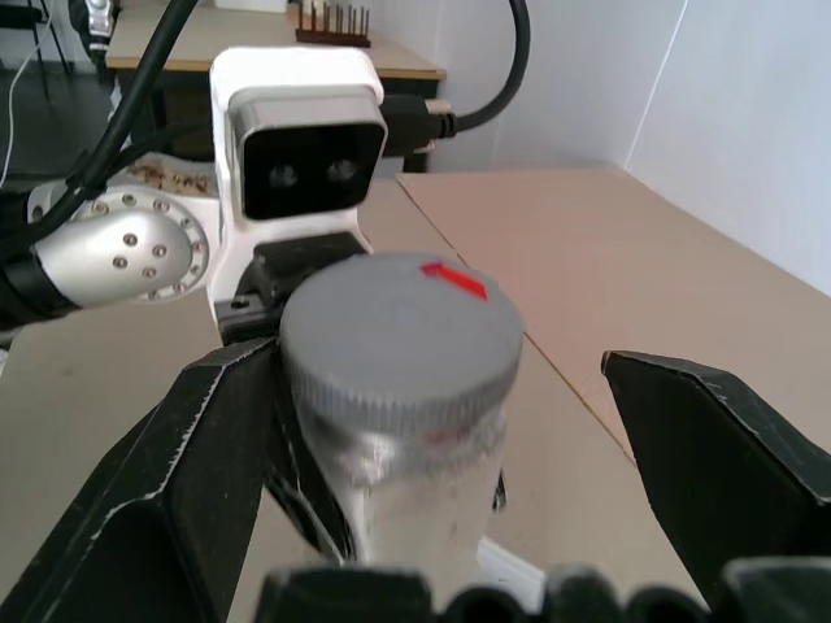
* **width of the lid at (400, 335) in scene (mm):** 46
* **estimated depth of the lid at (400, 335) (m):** 0.099
